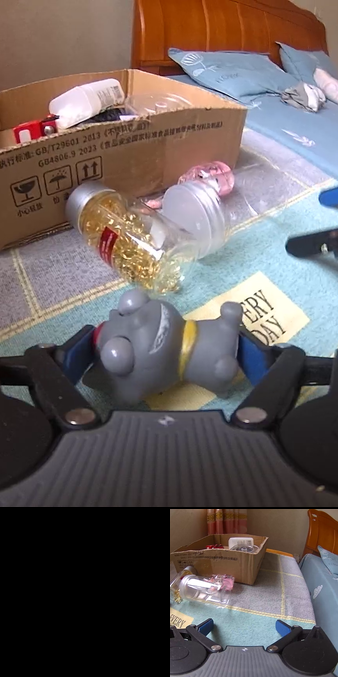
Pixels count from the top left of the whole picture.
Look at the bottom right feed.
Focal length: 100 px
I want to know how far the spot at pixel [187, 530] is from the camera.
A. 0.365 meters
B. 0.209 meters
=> A
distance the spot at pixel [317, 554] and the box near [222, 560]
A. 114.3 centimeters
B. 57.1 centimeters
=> A
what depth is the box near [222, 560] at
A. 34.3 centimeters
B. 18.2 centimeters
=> B
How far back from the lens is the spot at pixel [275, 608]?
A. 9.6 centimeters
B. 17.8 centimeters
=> B
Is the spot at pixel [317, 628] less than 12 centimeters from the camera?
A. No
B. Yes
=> B
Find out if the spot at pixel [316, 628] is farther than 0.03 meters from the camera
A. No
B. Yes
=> B
